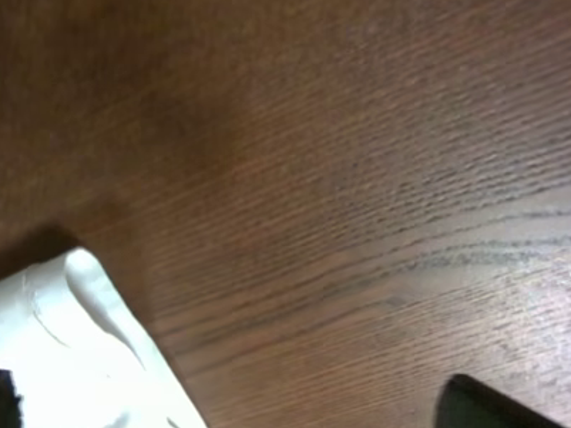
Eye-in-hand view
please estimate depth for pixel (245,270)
16.7 cm
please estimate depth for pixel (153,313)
17.1 cm
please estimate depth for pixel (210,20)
14.2 cm
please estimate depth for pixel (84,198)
15.6 cm
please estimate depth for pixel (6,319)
15.3 cm
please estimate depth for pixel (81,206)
15.7 cm
